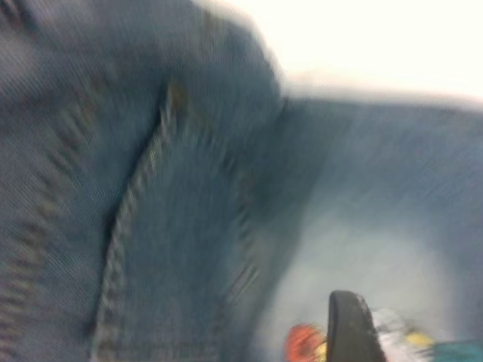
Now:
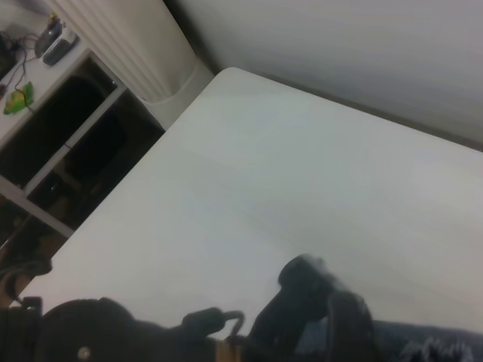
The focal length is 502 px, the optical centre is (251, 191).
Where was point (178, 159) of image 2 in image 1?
out of view
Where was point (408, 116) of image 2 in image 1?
out of view
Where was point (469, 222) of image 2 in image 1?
out of view
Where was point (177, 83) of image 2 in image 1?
out of view
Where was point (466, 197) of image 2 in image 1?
out of view
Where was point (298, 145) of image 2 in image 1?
out of view
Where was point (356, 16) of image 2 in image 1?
out of view
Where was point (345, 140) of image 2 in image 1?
out of view
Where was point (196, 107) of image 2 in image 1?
out of view
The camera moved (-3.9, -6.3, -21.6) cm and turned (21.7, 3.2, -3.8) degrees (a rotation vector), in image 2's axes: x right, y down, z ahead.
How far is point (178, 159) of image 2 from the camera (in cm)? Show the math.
Match in image 1: out of view, so can't triangulate
Depth ≈ 82.4 cm
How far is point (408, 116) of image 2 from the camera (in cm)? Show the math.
Match in image 1: out of view, so can't triangulate
Depth ≈ 71.8 cm
